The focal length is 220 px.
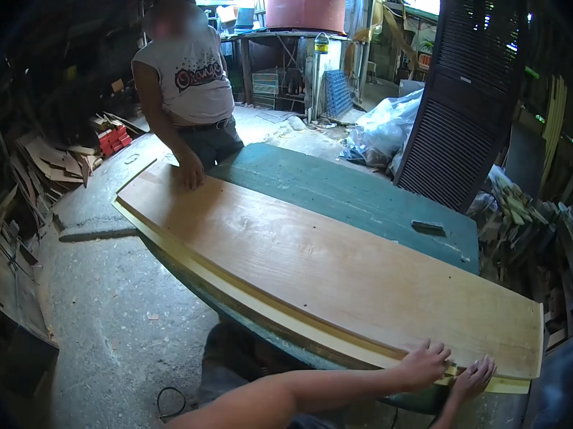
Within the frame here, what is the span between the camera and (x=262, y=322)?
1.618ft

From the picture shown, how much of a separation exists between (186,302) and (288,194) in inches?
38.05

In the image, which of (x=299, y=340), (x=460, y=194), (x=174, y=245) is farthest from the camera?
(x=460, y=194)

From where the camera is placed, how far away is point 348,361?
41.1cm

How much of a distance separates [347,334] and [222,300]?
0.327m

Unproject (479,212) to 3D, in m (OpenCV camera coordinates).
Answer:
(1.500, -0.037, 1.219)

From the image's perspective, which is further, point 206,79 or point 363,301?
point 206,79

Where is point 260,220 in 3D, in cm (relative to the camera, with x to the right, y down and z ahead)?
(-8.0, 1.8, 67.6)

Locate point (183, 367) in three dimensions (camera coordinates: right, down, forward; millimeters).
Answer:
(-585, 839, 902)

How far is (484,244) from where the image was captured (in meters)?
1.208

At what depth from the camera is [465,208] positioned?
1.073 meters

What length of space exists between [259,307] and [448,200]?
1355 millimetres

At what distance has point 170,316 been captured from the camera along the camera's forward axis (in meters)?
1.131

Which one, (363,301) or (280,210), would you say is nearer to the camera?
(363,301)

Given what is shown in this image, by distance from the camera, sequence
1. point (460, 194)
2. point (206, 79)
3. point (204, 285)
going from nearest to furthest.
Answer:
point (204, 285), point (206, 79), point (460, 194)

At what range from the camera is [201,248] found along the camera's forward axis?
0.610 m

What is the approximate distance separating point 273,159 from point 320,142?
1.790 m

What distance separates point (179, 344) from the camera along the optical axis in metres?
0.999

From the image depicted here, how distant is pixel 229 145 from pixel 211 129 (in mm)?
183

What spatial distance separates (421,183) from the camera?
1379 millimetres

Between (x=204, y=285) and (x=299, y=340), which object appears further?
(x=204, y=285)

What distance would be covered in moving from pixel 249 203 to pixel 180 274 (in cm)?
32.7

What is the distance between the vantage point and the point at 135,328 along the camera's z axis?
3.442 ft
